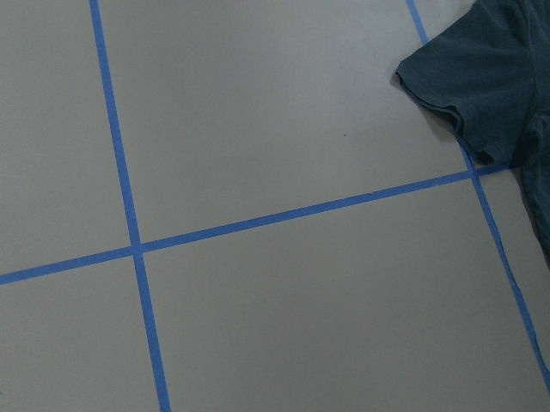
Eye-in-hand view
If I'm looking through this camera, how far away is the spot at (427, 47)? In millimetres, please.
514 mm

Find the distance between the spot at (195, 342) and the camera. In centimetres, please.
41.0 cm

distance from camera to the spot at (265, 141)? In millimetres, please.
468 mm

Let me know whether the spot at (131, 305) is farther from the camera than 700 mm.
No

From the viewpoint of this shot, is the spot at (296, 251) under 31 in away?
Yes

